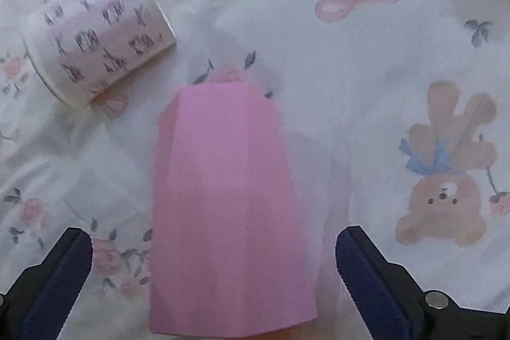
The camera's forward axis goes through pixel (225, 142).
Q1. Estimate the camera-relative 3D coordinates of the pink faceted cup. Units: mm. Axes: x right, y down, z forward.
A1. (6, 26, 114)

